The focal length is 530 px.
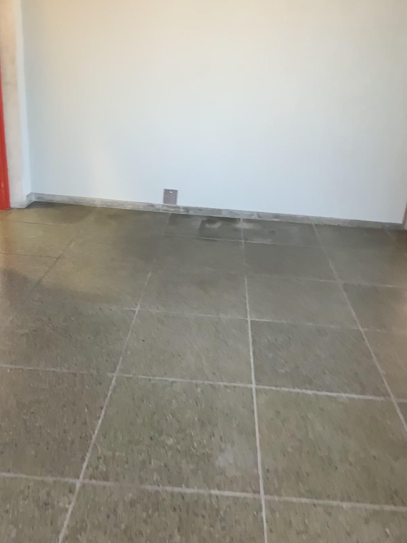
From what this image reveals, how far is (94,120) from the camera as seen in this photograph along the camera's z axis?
15.6ft

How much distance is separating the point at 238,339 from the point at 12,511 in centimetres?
150

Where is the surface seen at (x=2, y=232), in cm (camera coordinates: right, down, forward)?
(-162, -31, 426)

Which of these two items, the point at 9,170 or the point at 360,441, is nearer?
the point at 360,441

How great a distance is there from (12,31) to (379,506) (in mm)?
4326

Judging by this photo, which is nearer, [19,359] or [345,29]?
[19,359]

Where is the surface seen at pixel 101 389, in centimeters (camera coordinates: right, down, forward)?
(-48, 55, 250)

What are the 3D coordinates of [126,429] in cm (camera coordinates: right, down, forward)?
(-33, 67, 228)

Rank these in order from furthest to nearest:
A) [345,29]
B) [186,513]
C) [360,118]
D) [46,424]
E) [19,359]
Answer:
[360,118]
[345,29]
[19,359]
[46,424]
[186,513]

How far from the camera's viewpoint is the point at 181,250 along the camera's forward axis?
4167 mm

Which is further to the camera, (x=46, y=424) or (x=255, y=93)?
(x=255, y=93)

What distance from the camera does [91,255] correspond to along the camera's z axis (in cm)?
395

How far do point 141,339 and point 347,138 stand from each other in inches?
114

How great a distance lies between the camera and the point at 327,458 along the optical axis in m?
2.19

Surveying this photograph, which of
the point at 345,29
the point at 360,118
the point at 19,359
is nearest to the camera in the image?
the point at 19,359

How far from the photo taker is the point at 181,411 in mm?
2407

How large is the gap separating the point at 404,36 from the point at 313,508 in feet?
13.0

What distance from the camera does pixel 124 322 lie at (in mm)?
3084

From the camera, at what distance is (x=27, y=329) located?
2.93 m

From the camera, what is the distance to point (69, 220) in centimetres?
462

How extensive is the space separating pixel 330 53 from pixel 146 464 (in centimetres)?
375

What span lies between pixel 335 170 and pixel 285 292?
1.75m

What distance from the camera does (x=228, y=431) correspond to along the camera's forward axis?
7.58 feet
